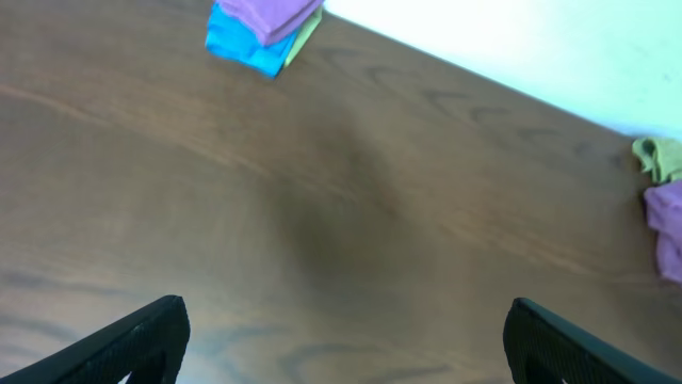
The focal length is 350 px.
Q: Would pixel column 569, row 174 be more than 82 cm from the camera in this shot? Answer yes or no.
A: No
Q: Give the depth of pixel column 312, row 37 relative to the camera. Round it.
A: 0.59 m
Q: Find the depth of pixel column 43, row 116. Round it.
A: 0.42 m
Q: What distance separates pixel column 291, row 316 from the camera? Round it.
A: 0.42 m
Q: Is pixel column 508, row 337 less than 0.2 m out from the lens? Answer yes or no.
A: Yes
